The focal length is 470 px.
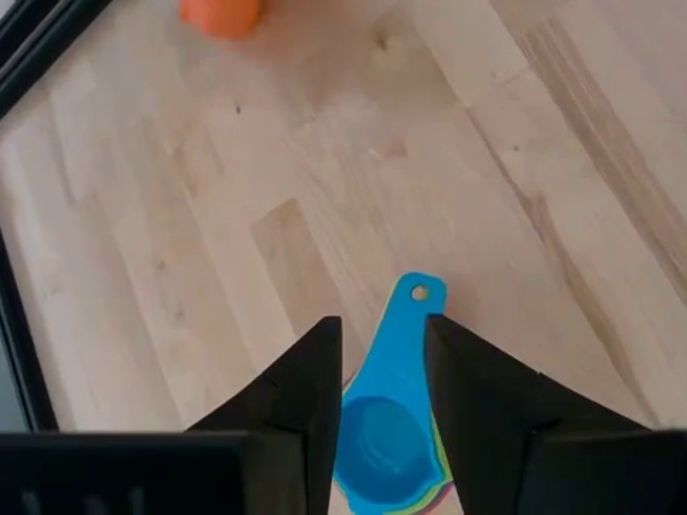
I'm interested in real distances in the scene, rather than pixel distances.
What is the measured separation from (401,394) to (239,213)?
0.680ft

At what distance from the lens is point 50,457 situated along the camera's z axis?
1.32 inches

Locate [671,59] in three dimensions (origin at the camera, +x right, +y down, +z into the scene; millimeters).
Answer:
(187, -113, 262)

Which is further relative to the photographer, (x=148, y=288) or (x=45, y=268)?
(x=45, y=268)

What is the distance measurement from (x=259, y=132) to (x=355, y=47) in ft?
0.33

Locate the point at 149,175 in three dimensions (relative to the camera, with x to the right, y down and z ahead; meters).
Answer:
(-0.181, -0.077, 0.430)

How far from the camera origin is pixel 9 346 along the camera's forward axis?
0.48m

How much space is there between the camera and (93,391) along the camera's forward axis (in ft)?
1.47

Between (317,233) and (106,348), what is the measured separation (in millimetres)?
251

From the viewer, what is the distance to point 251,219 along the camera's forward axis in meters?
0.38

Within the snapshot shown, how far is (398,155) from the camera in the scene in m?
0.33

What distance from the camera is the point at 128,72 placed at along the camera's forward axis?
449 millimetres

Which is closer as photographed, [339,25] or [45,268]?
[339,25]

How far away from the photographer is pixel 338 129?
1.146 feet

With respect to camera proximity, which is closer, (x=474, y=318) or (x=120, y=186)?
(x=474, y=318)

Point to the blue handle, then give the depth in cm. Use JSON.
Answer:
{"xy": [414, 306], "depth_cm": 26.4}

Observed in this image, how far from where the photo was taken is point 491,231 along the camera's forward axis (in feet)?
0.98

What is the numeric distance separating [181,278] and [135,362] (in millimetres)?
96

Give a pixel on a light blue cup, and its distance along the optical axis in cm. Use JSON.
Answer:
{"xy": [382, 431], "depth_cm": 26.9}
